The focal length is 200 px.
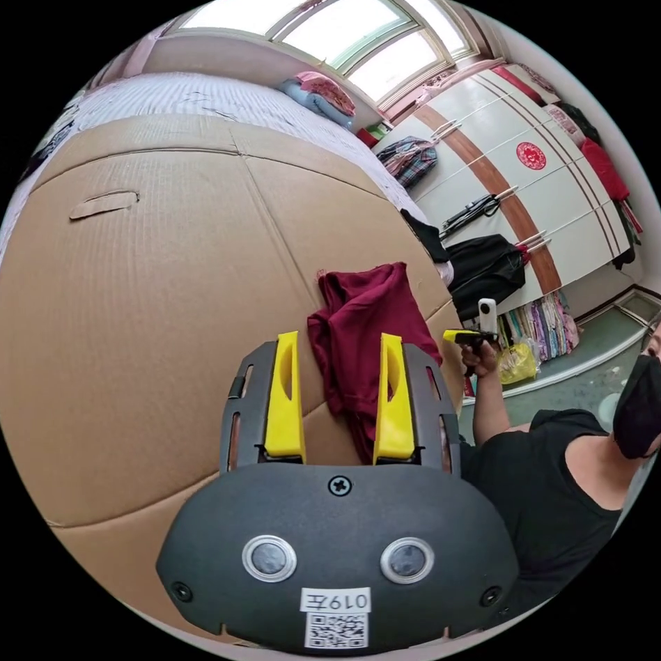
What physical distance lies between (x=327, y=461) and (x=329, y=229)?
457mm

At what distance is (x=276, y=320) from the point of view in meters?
0.26

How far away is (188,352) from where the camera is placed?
181 mm

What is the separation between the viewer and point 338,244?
1.394ft

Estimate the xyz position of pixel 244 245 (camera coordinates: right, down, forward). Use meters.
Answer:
(-0.133, -0.132, 0.274)

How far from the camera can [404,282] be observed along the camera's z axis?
17.88 inches

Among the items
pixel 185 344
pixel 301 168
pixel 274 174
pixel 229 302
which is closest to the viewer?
pixel 185 344

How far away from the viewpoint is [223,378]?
0.20m

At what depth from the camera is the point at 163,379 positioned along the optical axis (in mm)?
154

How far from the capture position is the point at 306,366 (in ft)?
0.87

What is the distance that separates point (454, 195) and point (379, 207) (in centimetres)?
206.2

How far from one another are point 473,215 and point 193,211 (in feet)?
8.71

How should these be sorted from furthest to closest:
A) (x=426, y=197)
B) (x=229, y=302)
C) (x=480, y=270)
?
(x=426, y=197), (x=480, y=270), (x=229, y=302)

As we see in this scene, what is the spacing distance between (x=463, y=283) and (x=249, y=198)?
2300 mm

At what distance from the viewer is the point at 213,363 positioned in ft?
0.64

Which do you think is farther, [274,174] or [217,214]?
[274,174]

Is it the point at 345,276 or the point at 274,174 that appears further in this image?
the point at 274,174

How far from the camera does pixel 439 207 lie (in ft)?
6.55

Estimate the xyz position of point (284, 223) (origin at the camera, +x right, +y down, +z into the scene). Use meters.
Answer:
(-0.090, -0.209, 0.346)

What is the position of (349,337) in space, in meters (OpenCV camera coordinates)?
(0.027, 0.010, 0.283)

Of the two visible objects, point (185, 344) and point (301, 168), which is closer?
point (185, 344)

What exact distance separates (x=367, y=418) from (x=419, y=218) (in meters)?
1.57

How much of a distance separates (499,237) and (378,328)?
2397 mm
